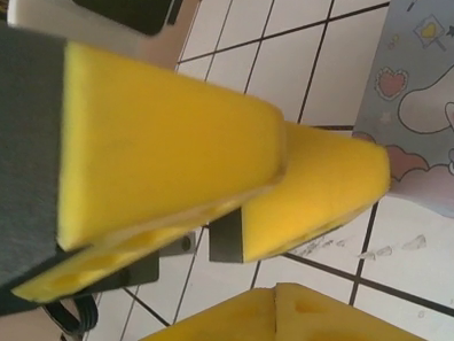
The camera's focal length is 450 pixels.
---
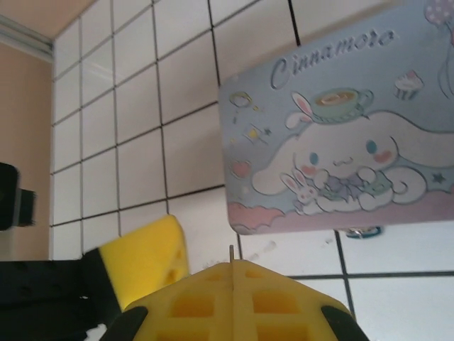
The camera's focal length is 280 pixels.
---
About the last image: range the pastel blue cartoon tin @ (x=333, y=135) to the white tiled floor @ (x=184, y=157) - 21.0cm
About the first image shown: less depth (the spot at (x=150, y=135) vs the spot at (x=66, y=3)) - The spot at (x=150, y=135)
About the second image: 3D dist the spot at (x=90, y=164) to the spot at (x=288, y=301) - 46.8cm
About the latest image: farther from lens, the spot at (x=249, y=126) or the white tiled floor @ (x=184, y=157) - The white tiled floor @ (x=184, y=157)
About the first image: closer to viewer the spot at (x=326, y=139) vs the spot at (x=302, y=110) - The spot at (x=326, y=139)
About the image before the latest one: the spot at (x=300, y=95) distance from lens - 38.3cm
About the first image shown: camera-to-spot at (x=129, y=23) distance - 15.9cm
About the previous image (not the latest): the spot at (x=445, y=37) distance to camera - 18.4cm
